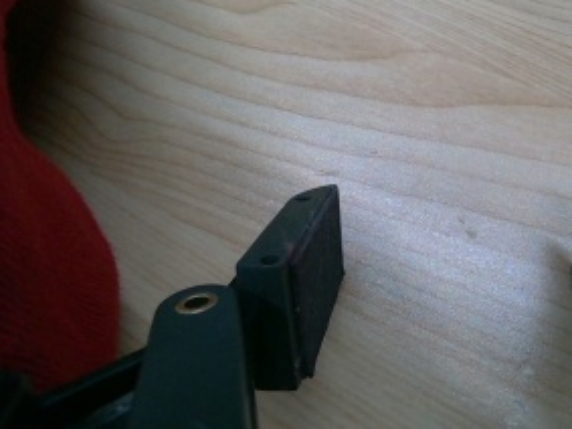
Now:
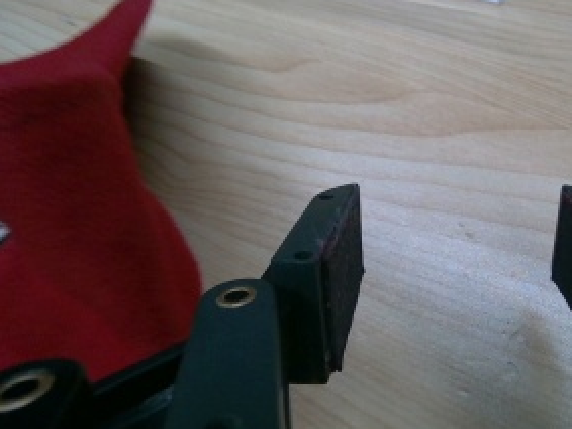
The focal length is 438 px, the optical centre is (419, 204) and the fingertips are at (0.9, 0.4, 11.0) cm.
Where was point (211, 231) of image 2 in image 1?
[146, 209]
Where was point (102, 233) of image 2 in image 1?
out of view
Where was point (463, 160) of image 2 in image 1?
[467, 140]
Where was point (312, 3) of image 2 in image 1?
out of view
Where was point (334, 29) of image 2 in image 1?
out of view
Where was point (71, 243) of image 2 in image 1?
out of view
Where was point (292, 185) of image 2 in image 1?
[253, 156]
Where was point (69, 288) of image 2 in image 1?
out of view
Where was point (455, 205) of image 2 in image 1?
[455, 195]
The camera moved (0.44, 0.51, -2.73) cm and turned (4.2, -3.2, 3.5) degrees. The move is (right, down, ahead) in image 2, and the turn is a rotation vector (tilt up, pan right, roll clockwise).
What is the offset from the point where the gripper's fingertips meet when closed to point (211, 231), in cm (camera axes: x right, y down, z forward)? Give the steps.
Same point in image 1: (146, 209)
Lens distortion: small
Corrected for the turn = (146, 209) rotated by (-4.2, 3.2, -3.5) degrees = (179, 256)
Parallax in x = 179 − 211 = -32 px
Pixels from centre = 179 − 419 = -240 px
Depth = (focal length × move right − pixels from centre × move ahead) / parallax = (438 × 0.44 − (-240) × (-2.73)) / (-32) = (192.72 − 655.2) / (-32) = -462.48 / (-32) = 14.5 cm
Right of the camera = (x − centre x) × depth / focal length = (211 − 419) × 14.5 / 438 = -6.9 cm
Down from the camera = (y − centre y) × depth / focal length = (231 − 204) × 14.5 / 438 = 0.9 cm
From the fingertips = (right, down, depth) − fingertips = (-6.9, 0.9, 14.5) − (0.9, 0.4, 11.0) = (-7.8, 0.5, 3.5) cm
Would closing now pinch that exact spot? no
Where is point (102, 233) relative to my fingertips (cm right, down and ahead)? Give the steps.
Same point in image 1: out of view, so can't triangulate
Depth by eye ≈ 12.7 cm
Right of the camera = (x − centre x) × depth / focal length = (102 − 419) × 12.7 / 438 = -9.2 cm
Down from the camera = (y − centre y) × depth / focal length = (233 − 204) × 12.7 / 438 = 0.8 cm
From the fingertips = (right, down, depth) − fingertips = (-9.2, 0.8, 12.7) − (0.9, 0.4, 11.0) = (-10.1, 0.4, 1.7) cm
Would closing now pinch that exact spot? no
